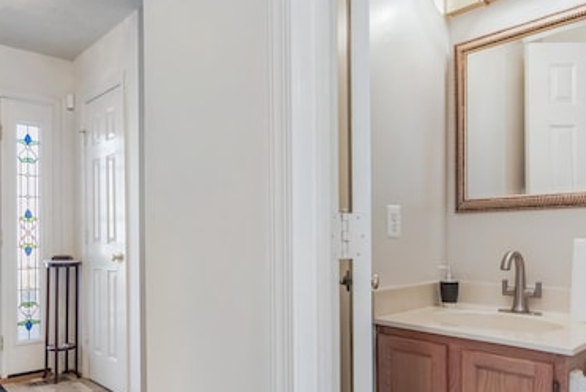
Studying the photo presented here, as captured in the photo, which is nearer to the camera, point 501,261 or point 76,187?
point 501,261

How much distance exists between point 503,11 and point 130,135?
7.24 ft

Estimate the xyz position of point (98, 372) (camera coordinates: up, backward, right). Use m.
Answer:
(-1.32, -3.34, -1.46)

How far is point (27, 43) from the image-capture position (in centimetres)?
350

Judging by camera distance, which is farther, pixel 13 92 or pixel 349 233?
pixel 13 92

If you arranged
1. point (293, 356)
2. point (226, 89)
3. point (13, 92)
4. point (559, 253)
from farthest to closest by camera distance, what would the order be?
1. point (13, 92)
2. point (559, 253)
3. point (226, 89)
4. point (293, 356)

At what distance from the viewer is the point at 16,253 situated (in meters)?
3.48

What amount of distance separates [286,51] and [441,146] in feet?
4.66

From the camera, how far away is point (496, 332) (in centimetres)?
151

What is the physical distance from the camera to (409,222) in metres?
2.01

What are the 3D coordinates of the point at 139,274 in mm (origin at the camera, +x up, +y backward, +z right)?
(-503, -2920, -979)

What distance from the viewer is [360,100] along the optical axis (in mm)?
1056

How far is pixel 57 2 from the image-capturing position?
9.70 feet

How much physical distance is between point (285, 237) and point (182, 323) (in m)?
0.47

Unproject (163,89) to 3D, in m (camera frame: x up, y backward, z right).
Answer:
(0.29, -1.34, -0.37)

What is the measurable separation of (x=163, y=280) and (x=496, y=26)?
5.78 ft

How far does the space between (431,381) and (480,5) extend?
5.21ft

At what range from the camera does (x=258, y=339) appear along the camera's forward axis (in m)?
0.97

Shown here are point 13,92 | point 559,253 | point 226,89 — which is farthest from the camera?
point 13,92

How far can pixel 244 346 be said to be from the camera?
1010 mm

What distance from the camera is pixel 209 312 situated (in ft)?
3.69

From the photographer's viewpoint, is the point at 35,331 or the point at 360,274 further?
the point at 35,331

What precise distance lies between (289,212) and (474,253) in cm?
145
